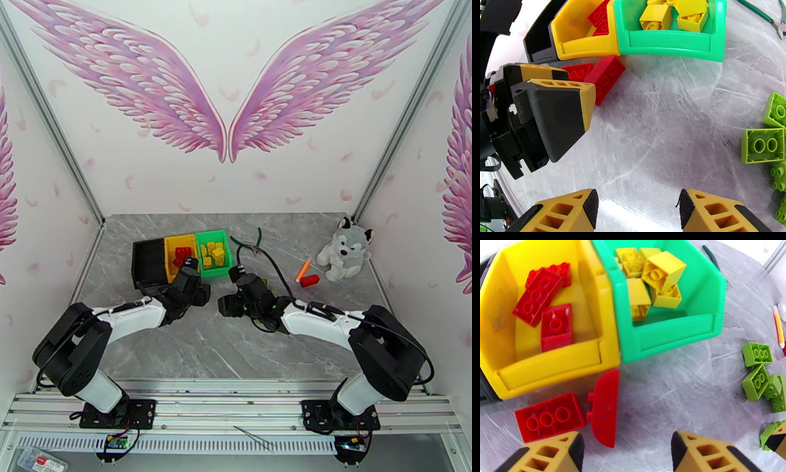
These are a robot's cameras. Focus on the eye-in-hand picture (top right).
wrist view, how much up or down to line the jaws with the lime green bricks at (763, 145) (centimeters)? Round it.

up by 1 cm

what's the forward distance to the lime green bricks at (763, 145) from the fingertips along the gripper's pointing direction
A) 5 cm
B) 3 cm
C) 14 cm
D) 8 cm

B)

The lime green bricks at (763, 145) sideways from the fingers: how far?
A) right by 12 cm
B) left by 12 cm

A)

